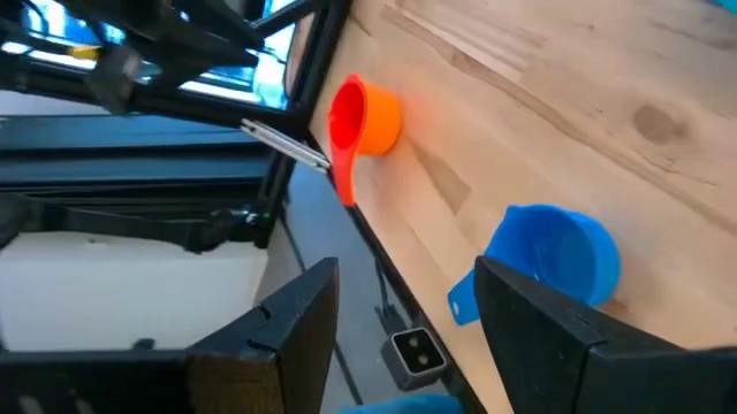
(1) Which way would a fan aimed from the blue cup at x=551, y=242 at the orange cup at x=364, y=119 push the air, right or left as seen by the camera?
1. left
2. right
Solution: 1
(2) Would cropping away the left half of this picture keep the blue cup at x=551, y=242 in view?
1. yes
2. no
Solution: 1
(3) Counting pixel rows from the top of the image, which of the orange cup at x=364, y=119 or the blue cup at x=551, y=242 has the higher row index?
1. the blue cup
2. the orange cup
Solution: 1
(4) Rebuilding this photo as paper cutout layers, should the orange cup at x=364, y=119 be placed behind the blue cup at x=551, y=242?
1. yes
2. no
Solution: 1
